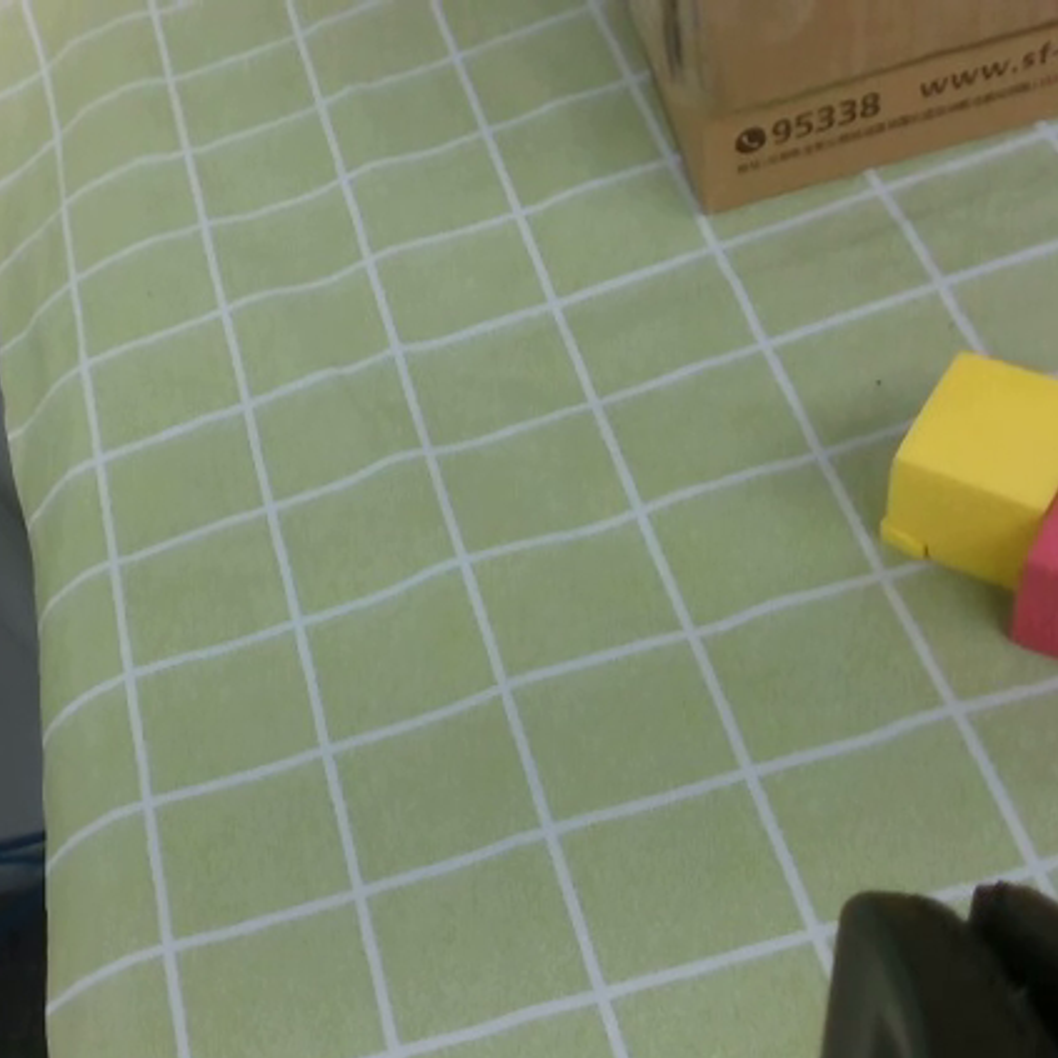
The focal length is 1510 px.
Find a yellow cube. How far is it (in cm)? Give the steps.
Location: (989, 451)
Edge pixels: (934, 559), (1035, 372)
Apparent size = √((1035 - 934)² + (559 - 372)²) = 213 px
Actual size ≈ 4.8 cm
Depth = focal length × actual size / apparent size = 1510 × 4.8 / 213 = 34.0 cm
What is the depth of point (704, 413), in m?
0.408
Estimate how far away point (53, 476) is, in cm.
46.4
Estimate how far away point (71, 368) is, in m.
0.481
